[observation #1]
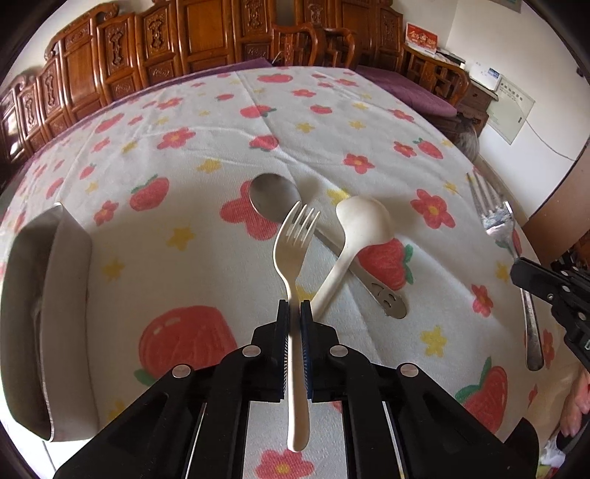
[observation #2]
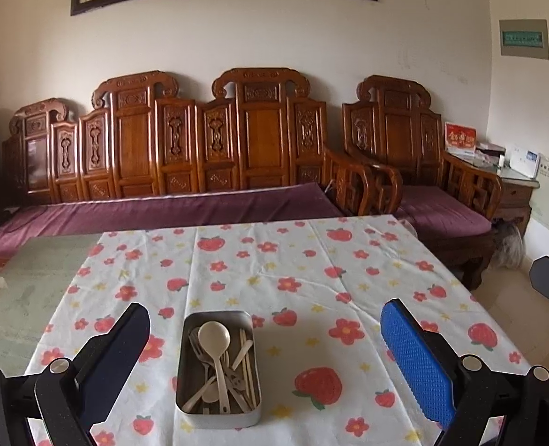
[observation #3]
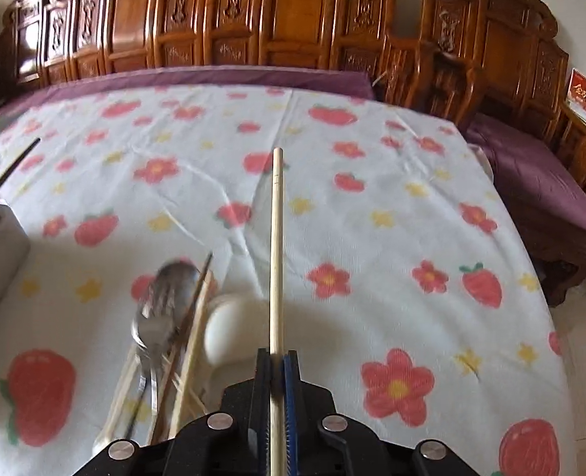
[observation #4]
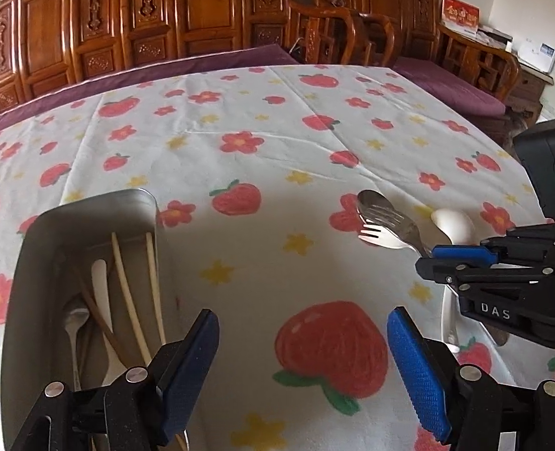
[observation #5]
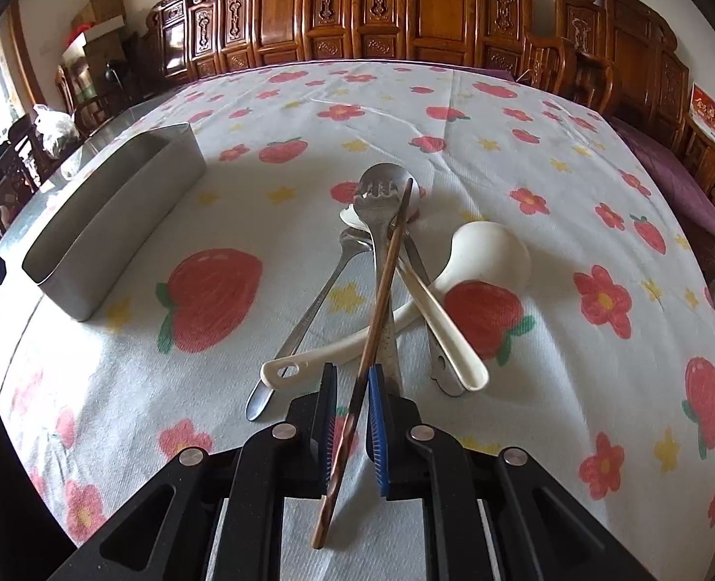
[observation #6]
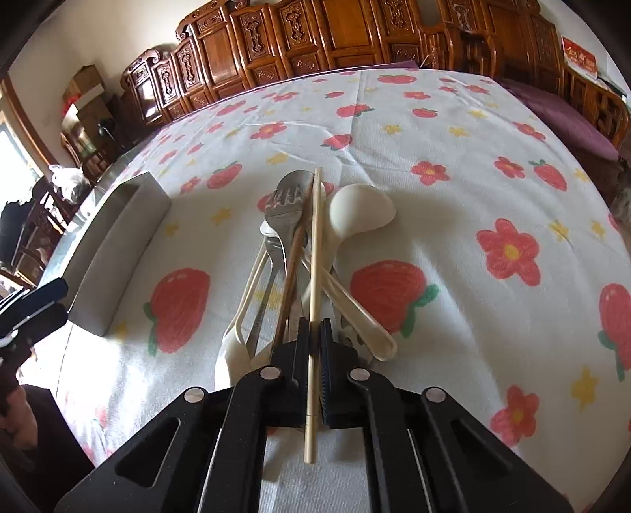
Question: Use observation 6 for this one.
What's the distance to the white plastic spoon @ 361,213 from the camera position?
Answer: 15.0 cm.

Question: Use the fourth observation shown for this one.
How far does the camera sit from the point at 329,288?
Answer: 23.2 cm.

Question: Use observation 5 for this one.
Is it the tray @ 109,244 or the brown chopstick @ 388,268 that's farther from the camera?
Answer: The tray.

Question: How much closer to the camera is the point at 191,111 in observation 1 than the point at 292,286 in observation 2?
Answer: 35.6 cm.

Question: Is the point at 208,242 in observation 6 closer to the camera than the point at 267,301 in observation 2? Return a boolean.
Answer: True

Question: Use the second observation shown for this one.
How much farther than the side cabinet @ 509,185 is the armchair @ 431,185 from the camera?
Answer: 37.7 cm.

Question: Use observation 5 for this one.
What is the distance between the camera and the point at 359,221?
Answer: 16.9 cm.

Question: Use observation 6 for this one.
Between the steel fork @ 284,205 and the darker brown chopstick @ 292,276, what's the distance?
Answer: 5.3 cm.

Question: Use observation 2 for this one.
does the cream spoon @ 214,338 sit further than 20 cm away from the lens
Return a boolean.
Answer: True

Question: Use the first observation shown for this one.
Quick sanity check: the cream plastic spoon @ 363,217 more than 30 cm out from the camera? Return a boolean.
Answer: False

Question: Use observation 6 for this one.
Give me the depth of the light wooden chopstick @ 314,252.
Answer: 14.3 cm.

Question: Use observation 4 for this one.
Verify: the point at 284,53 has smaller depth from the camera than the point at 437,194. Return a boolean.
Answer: False

